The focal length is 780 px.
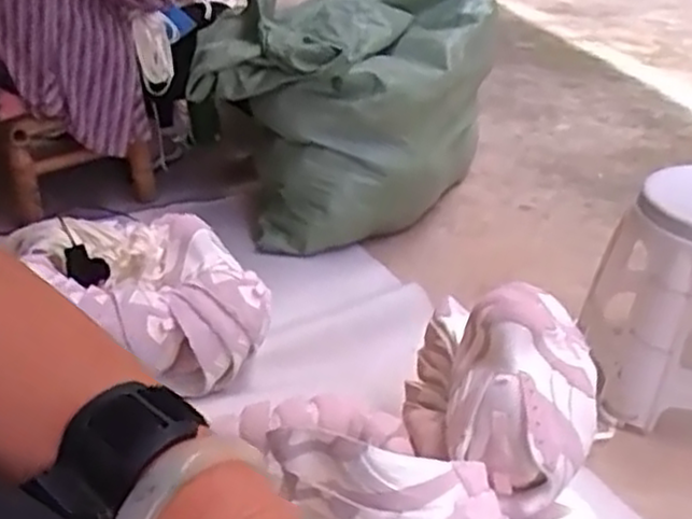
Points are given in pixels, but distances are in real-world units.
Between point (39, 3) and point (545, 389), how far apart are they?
110.3 centimetres

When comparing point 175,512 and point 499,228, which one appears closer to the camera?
point 175,512

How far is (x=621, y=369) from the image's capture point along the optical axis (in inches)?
43.81

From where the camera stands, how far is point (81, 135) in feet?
4.867

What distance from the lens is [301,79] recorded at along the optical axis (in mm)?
1327

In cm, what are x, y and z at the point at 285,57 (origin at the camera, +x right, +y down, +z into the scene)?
(-10.0, -33.4, 129.5)

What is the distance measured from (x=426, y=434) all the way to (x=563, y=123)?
150.9 cm

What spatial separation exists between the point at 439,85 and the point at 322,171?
0.848 ft

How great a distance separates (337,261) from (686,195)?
2.087 feet

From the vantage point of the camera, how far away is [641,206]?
1.091m

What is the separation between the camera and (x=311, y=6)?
57.59 inches

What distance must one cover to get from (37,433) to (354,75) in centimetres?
112.4

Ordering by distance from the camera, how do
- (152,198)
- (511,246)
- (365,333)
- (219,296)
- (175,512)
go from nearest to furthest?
(175,512) < (219,296) < (365,333) < (511,246) < (152,198)

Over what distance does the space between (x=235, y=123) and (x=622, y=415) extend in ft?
3.447

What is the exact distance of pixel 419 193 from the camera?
4.837ft

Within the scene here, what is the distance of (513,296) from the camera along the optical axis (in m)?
0.831

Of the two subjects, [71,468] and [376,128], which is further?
[376,128]

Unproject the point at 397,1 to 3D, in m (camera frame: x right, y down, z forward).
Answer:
(0.101, -0.510, 1.563)

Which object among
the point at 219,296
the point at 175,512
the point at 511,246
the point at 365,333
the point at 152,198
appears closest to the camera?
the point at 175,512

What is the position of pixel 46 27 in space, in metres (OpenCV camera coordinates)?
(-0.536, -0.416, 1.386)

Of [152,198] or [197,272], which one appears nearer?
[197,272]

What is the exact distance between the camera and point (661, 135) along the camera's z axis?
6.848ft

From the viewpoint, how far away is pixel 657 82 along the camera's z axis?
252.7cm
